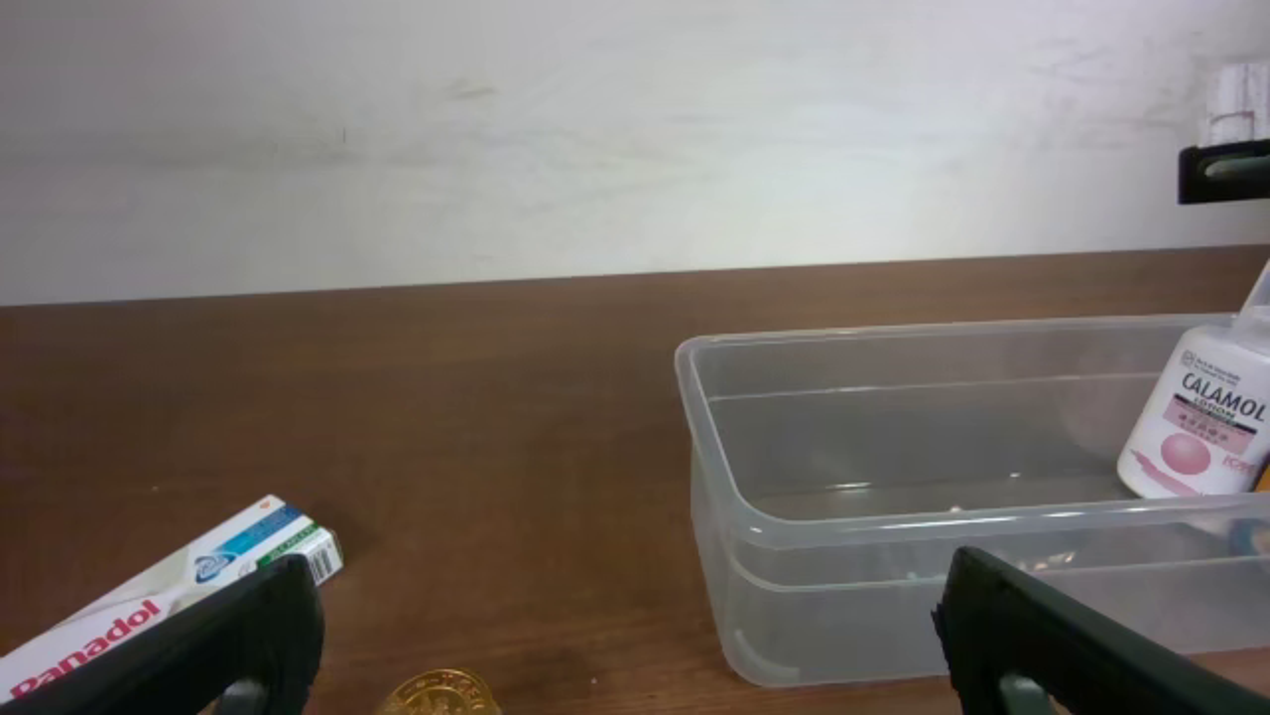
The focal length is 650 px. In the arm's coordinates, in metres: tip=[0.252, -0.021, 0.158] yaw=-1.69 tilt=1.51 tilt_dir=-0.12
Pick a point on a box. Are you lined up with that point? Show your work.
Box: pixel (270, 533)
Going straight down, the gripper lands: below the picture
Gap right in the picture ≈ -0.172 m
Gap up in the picture ≈ 0.155 m
Picture right, in the arm's axes = (cos(yaw), sin(yaw)) = (cos(-1.69), sin(-1.69)) = (-0.119, -0.993)
Picture up, in the arm's axes = (-sin(yaw), cos(yaw)) = (0.993, -0.119)
Move = gap right · picture right + gap up · picture up = -0.172 · (-0.119, -0.993) + 0.155 · (0.993, -0.119) = (0.174, 0.152) m
Goal = tip + move = (0.252, -0.021) + (0.174, 0.152) = (0.426, 0.131) m
Distance to move = √(0.174² + 0.152²) = 0.231 m
Lined up (within 0.02 m)? 0.231 ≥ 0.02, so no
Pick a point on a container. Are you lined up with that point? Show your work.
Container: pixel (901, 443)
Going straight down, the gripper lands: below the picture
Gap right in the picture ≈ 0.143 m
Gap up in the picture ≈ 0.215 m
Picture right, in the arm's axes = (cos(yaw), sin(yaw)) = (cos(-1.69), sin(-1.69)) = (-0.119, -0.993)
Picture up, in the arm's axes = (-sin(yaw), cos(yaw)) = (0.993, -0.119)
Move = gap right · picture right + gap up · picture up = 0.143 · (-0.119, -0.993) + 0.215 · (0.993, -0.119) = (0.196, -0.168) m
Goal = tip + move = (0.252, -0.021) + (0.196, -0.168) = (0.448, -0.189) m
Distance to move = √(0.196² + (-0.168)²) = 0.258 m
Lined up (within 0.02 m)? 0.258 ≥ 0.02, so no
